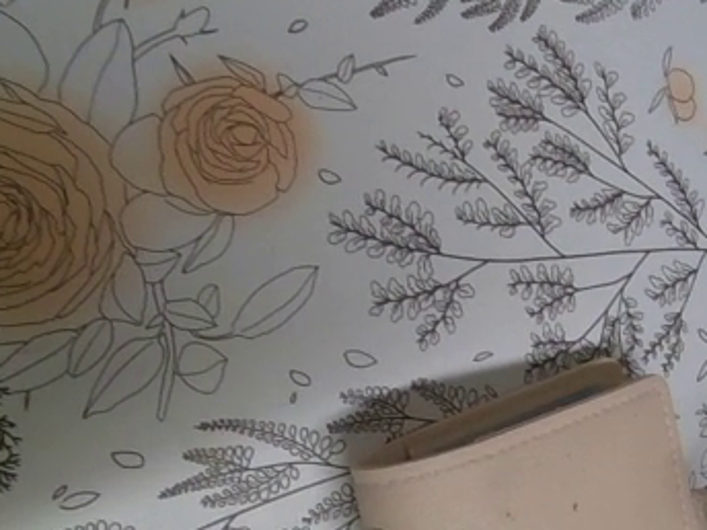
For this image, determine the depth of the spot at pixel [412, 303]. 6.6in
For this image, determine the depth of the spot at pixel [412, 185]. 6.7in
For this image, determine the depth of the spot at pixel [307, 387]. 6.2in
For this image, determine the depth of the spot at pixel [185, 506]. 5.7in
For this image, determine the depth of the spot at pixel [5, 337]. 5.4in
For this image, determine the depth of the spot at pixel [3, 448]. 5.3in
